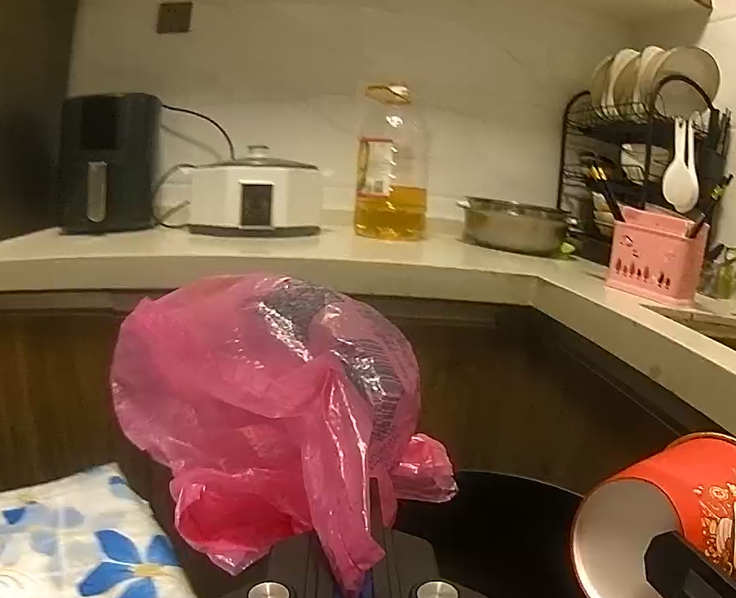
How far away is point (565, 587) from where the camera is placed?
30.1 cm

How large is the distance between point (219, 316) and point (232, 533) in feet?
0.189

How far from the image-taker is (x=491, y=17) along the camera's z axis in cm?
119.3

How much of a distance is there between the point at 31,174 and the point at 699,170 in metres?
1.473

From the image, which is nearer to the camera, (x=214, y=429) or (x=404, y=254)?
(x=214, y=429)

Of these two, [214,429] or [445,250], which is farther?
[445,250]

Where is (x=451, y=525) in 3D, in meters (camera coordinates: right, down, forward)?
(0.061, 0.160, 0.331)

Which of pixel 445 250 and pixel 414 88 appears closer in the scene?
pixel 445 250

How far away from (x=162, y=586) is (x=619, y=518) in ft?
0.995

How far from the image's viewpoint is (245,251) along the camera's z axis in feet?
2.379

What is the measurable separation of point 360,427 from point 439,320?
0.667 metres

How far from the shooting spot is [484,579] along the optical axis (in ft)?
1.087

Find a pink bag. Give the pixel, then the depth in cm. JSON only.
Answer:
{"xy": [273, 405], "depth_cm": 11.1}

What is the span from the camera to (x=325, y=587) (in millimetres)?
78

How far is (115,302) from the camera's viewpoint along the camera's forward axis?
26.80 inches

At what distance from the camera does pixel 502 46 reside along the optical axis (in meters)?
1.217

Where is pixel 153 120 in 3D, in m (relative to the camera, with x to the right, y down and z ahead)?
(-0.457, -0.405, 0.986)

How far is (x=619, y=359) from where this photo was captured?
0.556 metres
